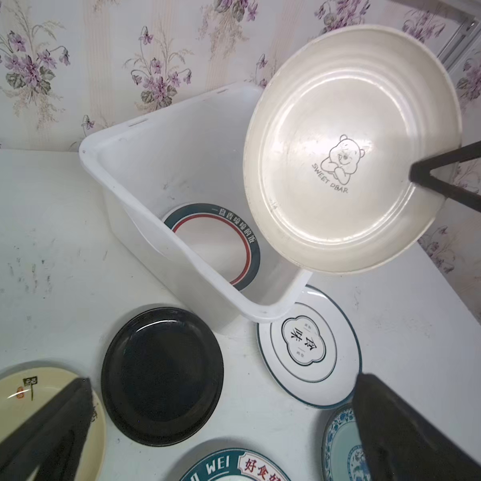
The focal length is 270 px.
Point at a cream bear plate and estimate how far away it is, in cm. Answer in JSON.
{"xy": [357, 111], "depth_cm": 25.5}
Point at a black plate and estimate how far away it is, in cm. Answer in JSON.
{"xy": [162, 366], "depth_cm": 35.2}
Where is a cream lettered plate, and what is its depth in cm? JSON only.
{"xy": [18, 395], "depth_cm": 29.4}
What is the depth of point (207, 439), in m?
0.328
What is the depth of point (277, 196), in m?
0.270
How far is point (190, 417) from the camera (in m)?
0.321
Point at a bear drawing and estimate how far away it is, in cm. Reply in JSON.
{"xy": [341, 164], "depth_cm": 26.7}
